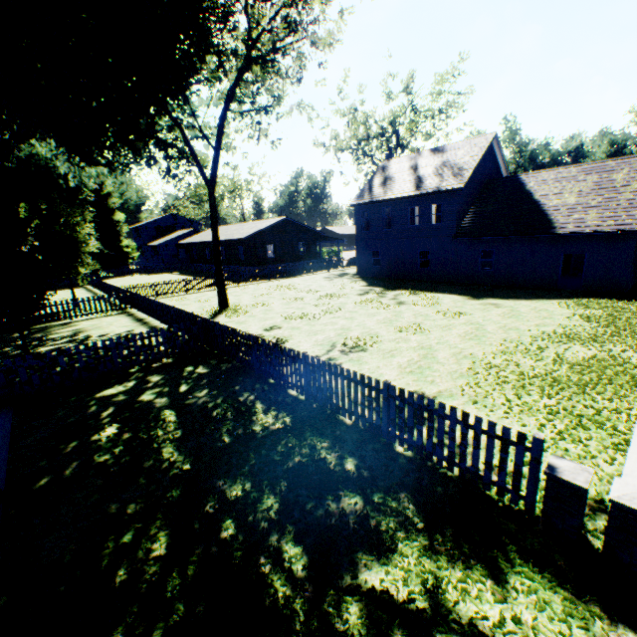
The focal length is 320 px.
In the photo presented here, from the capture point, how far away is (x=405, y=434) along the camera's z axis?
660 centimetres

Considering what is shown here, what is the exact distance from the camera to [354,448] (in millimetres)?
6266

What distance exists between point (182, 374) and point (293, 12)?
18827 mm

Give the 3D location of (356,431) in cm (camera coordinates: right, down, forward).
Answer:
(82, 241, 680)

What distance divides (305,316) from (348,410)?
405 inches

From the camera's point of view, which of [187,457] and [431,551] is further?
[187,457]

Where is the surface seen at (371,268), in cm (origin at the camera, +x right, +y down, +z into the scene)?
(518, -489, 3100)

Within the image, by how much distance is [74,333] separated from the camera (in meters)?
16.3

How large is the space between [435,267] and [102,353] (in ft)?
76.3

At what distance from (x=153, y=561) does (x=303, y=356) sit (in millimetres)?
4720

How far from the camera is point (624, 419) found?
6.66 m

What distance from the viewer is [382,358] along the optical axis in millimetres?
10664

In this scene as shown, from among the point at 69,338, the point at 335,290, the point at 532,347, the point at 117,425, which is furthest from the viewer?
the point at 335,290

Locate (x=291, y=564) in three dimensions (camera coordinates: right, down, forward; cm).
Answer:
(-35, 315, 407)

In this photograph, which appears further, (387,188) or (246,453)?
(387,188)

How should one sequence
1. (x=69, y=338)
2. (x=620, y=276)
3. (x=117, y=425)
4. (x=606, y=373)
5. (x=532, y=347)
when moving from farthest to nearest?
(x=620, y=276)
(x=69, y=338)
(x=532, y=347)
(x=606, y=373)
(x=117, y=425)

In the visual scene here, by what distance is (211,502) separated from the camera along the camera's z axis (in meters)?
5.17

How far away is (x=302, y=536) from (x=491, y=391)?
601cm

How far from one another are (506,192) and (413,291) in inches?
437

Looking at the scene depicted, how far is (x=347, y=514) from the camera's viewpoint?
480 cm

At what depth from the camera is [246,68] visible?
49.0 ft

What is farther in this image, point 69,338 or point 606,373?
point 69,338

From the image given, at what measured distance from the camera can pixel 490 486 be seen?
16.1ft
